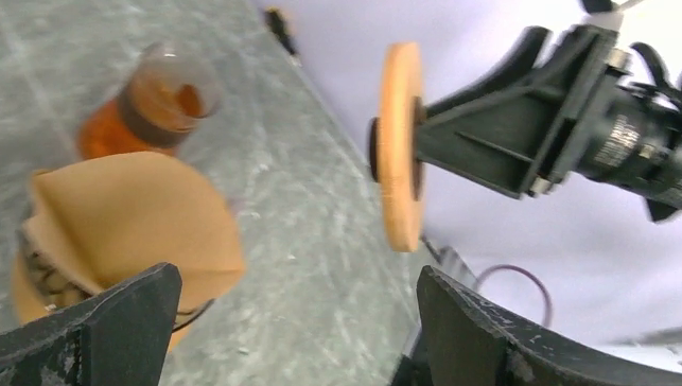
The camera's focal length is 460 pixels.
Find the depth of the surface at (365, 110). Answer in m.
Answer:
Approximately 0.786 m.
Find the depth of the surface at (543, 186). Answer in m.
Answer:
Approximately 0.282 m.
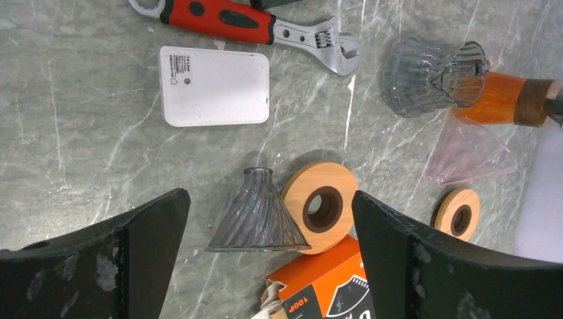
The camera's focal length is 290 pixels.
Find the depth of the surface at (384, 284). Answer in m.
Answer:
Approximately 0.103 m.
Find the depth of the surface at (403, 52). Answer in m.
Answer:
Approximately 0.380 m.
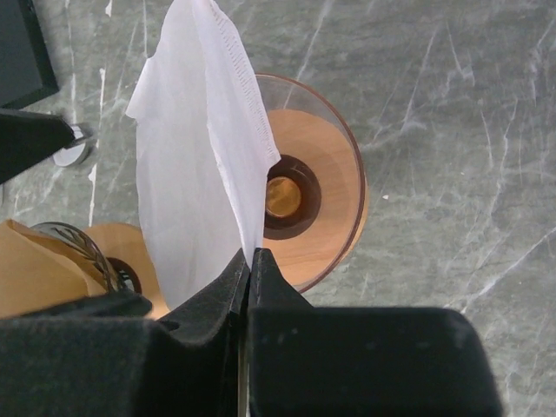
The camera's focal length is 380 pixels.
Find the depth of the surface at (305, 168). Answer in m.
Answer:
Approximately 0.257 m.
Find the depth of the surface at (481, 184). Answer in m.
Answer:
Approximately 0.368 m.
